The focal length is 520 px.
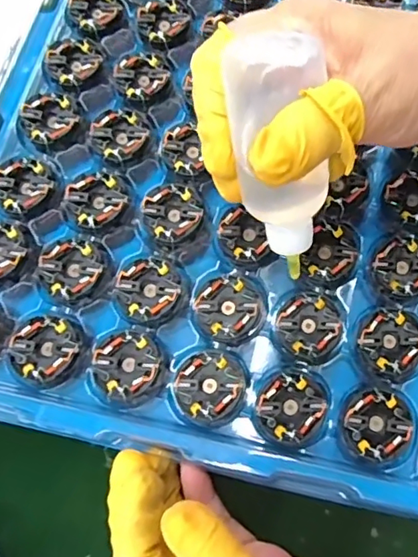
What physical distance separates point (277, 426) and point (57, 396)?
0.10m

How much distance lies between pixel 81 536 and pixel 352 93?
23.4 cm

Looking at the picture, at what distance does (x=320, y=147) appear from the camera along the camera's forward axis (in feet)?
0.56

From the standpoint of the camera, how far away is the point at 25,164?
11.28 inches

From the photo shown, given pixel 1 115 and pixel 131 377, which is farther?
pixel 1 115

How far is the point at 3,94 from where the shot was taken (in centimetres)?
30.9

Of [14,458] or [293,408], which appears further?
[14,458]

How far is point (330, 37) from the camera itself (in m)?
0.18

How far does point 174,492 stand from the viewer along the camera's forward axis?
0.821 ft

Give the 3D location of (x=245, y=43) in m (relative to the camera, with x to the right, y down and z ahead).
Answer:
(0.014, -0.083, 0.179)

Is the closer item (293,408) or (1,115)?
(293,408)

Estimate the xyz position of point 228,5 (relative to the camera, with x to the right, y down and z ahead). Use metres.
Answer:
(0.013, -0.162, 0.300)

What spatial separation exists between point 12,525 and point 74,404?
0.222ft

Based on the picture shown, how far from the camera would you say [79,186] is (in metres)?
0.28

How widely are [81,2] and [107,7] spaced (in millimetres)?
15

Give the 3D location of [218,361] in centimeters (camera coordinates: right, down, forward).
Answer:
(0.6, 3.8, 24.9)

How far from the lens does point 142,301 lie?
10.36 inches

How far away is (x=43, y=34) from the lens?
0.31 metres

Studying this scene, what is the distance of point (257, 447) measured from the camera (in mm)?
240

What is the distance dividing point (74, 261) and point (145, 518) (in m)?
0.12

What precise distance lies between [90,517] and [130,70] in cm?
23.1
